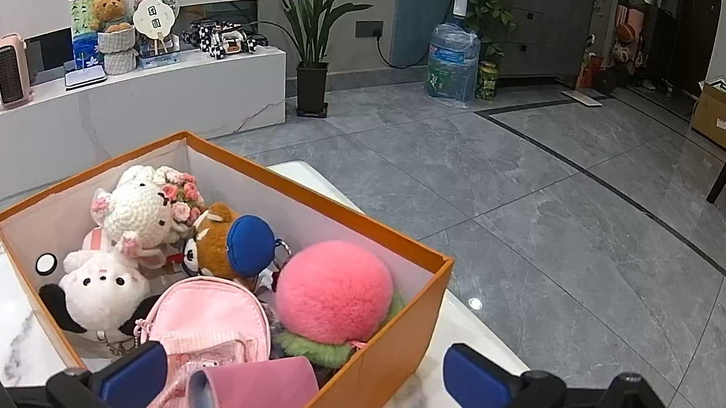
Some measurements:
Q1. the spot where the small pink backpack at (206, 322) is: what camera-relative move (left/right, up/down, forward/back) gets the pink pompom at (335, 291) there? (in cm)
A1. Left: 8.6 cm, then down: 2.2 cm, then forward: 0.5 cm.

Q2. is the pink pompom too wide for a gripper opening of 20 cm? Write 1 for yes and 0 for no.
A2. 0

